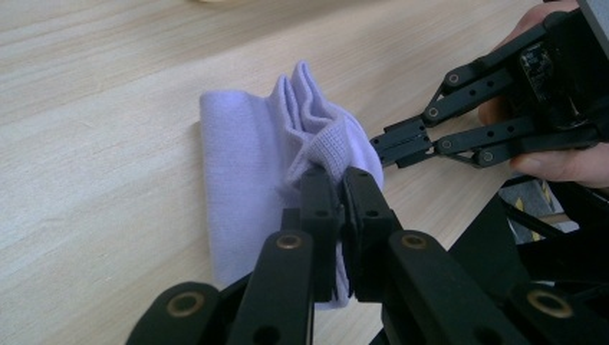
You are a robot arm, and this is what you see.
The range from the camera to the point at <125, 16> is 155 mm.
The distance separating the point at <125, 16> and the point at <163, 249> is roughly 117 mm.
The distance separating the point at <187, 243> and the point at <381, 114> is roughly 155 mm.
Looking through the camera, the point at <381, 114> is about 224 mm away.
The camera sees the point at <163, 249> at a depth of 143 mm.
